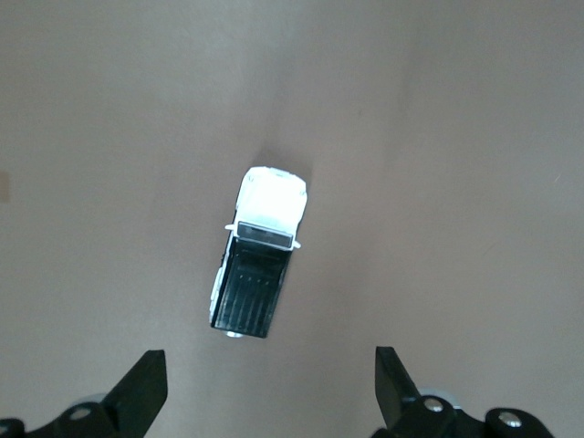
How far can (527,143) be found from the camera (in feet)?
1.026

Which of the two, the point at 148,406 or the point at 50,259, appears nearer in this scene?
the point at 148,406

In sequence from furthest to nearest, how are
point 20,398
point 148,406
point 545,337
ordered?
point 545,337 → point 20,398 → point 148,406

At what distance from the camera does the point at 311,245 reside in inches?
12.06

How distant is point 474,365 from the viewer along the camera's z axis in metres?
0.350

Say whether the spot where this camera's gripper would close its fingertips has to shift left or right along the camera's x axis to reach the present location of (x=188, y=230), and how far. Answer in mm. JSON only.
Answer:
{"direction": "left", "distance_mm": 77}

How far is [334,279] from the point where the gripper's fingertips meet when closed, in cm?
15.7

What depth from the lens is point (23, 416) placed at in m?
0.302

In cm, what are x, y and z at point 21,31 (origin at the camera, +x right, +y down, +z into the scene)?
(-19.3, -13.6, 24.9)

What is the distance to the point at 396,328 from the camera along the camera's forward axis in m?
0.331

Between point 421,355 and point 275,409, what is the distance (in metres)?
0.149

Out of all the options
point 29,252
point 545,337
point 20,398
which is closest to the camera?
point 29,252

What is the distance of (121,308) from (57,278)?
0.055m

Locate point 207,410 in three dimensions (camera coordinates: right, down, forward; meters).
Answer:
(-0.080, 0.172, 0.323)

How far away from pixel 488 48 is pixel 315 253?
22.5cm

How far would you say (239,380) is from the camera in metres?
0.321

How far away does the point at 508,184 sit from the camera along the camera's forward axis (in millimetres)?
318

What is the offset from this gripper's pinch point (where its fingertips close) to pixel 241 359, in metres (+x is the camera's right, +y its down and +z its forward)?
(-0.038, 0.060, 0.153)

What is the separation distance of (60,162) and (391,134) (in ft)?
0.864

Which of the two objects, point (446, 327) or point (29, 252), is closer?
point (29, 252)

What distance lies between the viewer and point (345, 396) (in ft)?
1.108

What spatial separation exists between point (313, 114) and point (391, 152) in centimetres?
7.3

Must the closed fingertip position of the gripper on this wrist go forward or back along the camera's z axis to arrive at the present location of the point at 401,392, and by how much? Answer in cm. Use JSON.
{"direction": "back", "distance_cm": 5.0}

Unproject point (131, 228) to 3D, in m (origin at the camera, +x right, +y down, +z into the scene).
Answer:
(-0.131, 0.005, 0.284)

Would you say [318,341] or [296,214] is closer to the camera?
[296,214]

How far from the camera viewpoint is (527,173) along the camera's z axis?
31.8 cm

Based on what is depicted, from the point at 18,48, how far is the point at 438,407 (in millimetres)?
333
